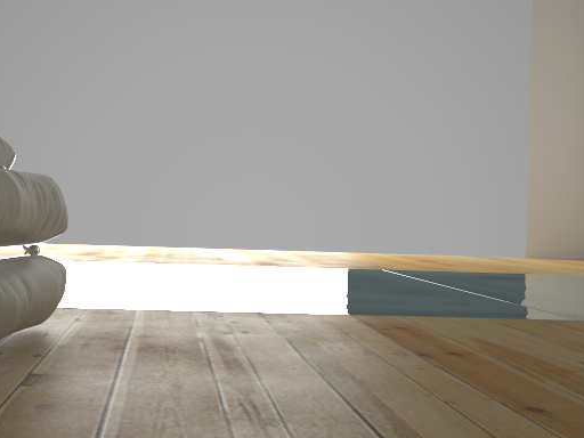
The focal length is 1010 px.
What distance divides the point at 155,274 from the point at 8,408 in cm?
278

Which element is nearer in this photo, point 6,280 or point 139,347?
point 6,280

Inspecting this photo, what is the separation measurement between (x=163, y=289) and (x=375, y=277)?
131cm

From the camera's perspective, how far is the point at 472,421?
1188mm

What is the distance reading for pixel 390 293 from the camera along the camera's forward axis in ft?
10.8

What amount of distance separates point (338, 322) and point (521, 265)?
4.11 m

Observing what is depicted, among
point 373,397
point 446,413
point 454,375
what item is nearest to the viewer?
point 446,413

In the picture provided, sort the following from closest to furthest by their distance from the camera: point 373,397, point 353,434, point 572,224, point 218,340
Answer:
point 353,434 < point 373,397 < point 218,340 < point 572,224

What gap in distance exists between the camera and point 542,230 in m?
7.76

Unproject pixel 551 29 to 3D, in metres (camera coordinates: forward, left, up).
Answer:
(7.76, -1.97, 1.45)

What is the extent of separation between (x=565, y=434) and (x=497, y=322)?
1313 millimetres

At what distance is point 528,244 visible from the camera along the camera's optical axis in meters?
7.75

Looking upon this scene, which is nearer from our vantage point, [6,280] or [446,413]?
[446,413]

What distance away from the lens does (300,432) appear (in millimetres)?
1086

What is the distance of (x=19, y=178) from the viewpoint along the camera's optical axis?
1.67 meters

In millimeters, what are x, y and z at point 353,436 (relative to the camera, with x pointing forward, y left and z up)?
(1079, -64, -230)

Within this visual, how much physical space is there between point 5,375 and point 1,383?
0.07 m

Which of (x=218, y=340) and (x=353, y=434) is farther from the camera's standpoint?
(x=218, y=340)

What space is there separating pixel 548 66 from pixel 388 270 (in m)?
3.55

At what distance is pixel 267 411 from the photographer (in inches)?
47.3

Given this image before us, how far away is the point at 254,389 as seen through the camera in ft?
4.43

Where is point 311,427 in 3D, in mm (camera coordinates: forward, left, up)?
(1119, -22, -229)

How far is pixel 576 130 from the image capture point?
7.79m
